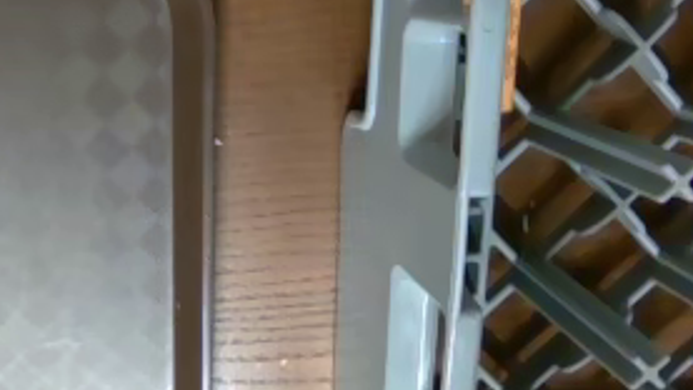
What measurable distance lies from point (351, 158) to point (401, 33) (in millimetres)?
67

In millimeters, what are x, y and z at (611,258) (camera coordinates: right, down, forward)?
(97, 24, 324)

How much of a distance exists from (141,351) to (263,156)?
8.8 centimetres

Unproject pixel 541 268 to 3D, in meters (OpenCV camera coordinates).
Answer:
(0.066, 0.026, 0.298)

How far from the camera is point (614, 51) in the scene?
0.291m

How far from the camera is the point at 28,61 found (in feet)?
0.863

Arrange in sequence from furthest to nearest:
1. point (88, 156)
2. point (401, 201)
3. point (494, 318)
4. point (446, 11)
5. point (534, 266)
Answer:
point (494, 318)
point (534, 266)
point (88, 156)
point (401, 201)
point (446, 11)

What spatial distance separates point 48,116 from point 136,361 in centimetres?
9.9

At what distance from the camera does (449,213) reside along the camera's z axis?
206mm

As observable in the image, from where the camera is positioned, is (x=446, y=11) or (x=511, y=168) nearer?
(x=446, y=11)

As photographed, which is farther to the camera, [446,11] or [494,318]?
[494,318]

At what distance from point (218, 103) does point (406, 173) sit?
85 mm

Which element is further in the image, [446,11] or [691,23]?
[691,23]

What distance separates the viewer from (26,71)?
264 mm

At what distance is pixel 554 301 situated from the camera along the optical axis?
278mm

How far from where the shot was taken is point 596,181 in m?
0.299

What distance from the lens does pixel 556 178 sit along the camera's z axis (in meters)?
0.310

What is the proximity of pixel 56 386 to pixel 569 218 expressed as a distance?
7.86 inches

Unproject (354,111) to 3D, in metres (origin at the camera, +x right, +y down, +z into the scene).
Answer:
(0.001, -0.029, 0.294)

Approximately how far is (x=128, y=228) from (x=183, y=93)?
53mm

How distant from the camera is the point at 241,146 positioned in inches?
11.42

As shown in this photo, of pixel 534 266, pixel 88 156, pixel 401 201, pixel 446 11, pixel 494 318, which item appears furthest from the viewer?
pixel 494 318

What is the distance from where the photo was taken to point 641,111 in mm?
306
